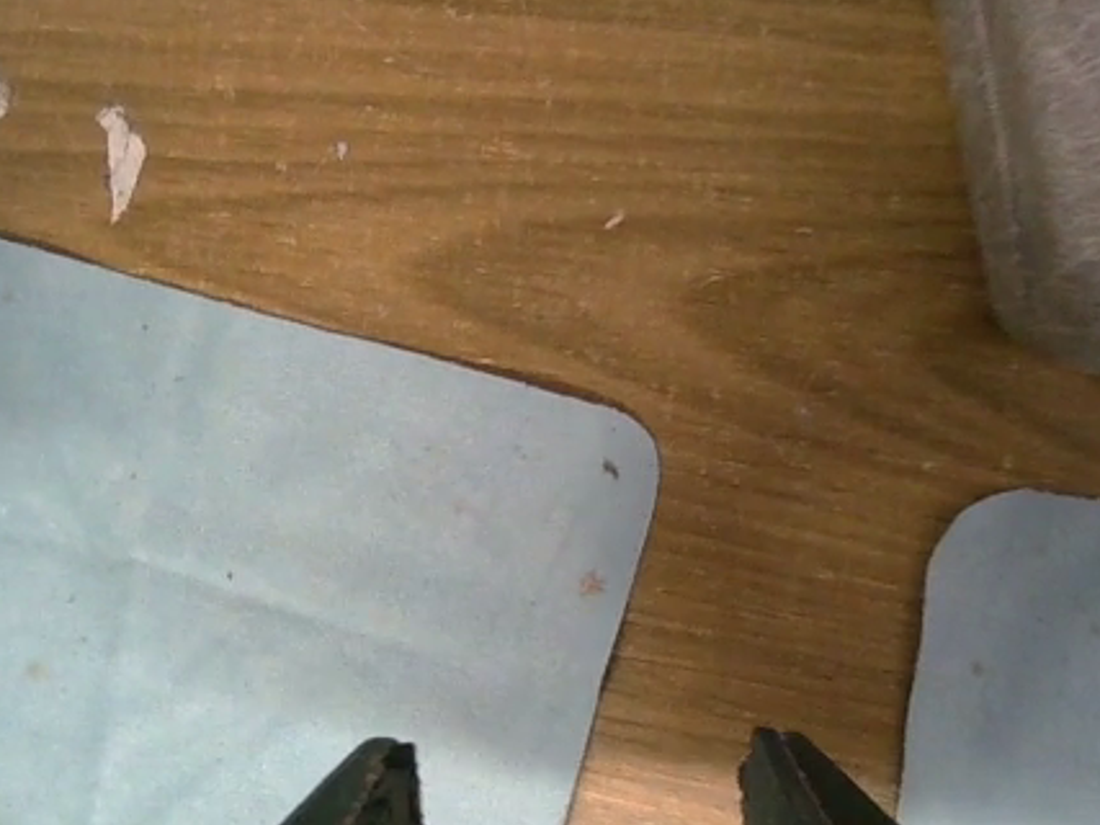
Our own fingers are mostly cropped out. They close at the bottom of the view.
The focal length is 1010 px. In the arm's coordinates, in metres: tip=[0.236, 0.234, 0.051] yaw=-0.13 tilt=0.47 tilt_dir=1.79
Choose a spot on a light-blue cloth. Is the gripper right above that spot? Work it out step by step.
Light-blue cloth: pixel (166, 545)
Where the gripper would land: (633, 690)
Error right in the image ≈ -0.068 m
Error up in the image ≈ 0.018 m
Image right, in the arm's axes = (cos(yaw), sin(yaw)) = (cos(-0.13), sin(-0.13)) = (0.992, -0.130)
Image up, in the arm's axes = (-sin(yaw), cos(yaw)) = (0.130, 0.992)
Move = error right × image right + error up × image up = -0.068 × (0.992, -0.130) + 0.018 × (0.130, 0.992) = (-0.065, 0.027) m
New position = tip + move = (0.236, 0.234) + (-0.065, 0.027) = (0.171, 0.261) m
Distance to move = √((-0.065)² + 0.027²) = 0.070 m
Lined up (within 0.02 m)? 0.070 ≥ 0.02, so no
